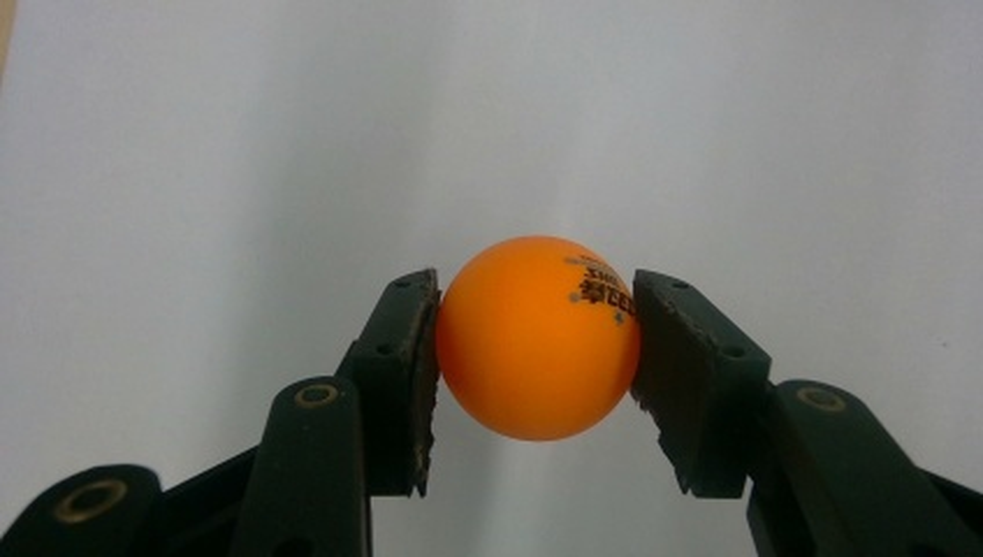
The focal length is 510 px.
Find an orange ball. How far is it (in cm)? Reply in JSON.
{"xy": [536, 326], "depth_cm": 7.5}
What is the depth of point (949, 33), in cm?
17.0
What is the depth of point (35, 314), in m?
0.21
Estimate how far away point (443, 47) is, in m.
0.20
